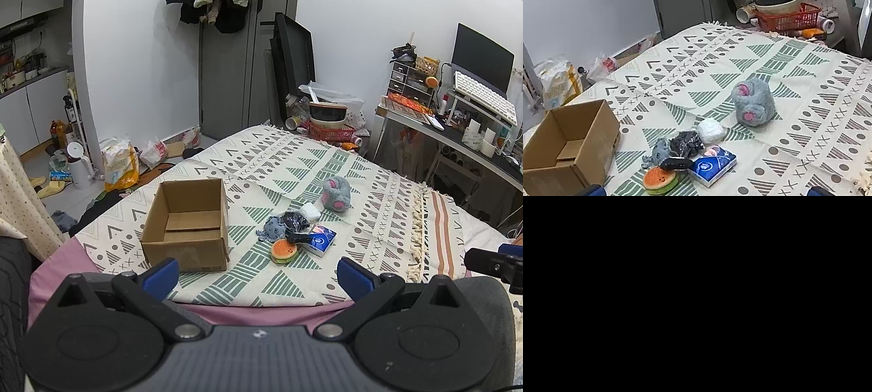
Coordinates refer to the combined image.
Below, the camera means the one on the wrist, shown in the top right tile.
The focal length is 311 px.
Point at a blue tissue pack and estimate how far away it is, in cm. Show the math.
Position in the image: (712, 166)
Edge pixels: (696, 179), (727, 150)
Span in pixels = sqrt((727 - 696)^2 + (179 - 150)^2) = 42 px
Real span ≈ 7.3 cm
Depth = focal length * real span / span in pixels = 311 * 7.3 / 42 = 54.1 cm
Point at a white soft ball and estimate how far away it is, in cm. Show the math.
Position in the image: (710, 130)
Edge pixels: (705, 118), (719, 142)
Span in pixels = sqrt((719 - 705)^2 + (142 - 118)^2) = 28 px
Real span ≈ 5.3 cm
Depth = focal length * real span / span in pixels = 311 * 5.3 / 28 = 58.9 cm
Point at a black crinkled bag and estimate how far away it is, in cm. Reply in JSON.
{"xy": [687, 142], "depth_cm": 56.1}
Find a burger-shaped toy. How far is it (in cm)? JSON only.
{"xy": [660, 180], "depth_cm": 49.4}
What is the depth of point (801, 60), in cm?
76.4
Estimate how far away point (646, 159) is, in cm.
58.0
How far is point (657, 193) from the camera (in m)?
0.497
